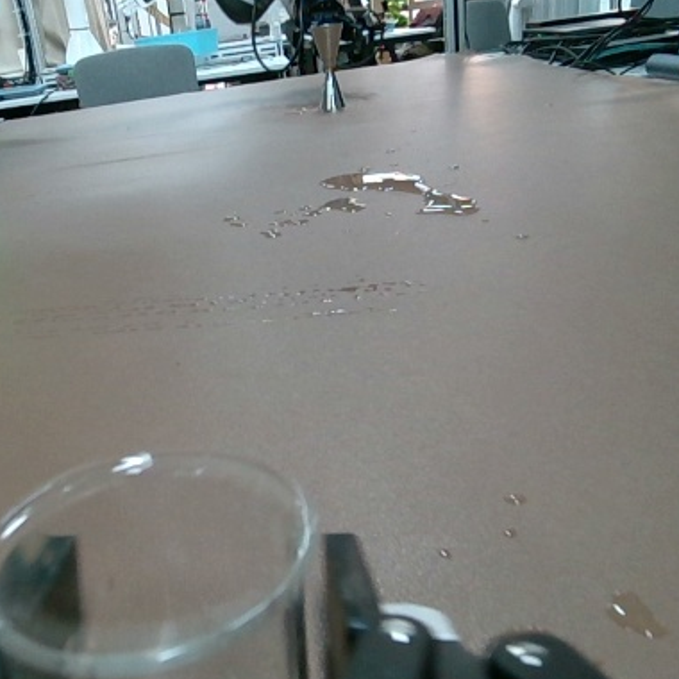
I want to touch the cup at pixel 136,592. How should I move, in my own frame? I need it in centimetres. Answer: left 1.7; down 1.4; forward 1.1
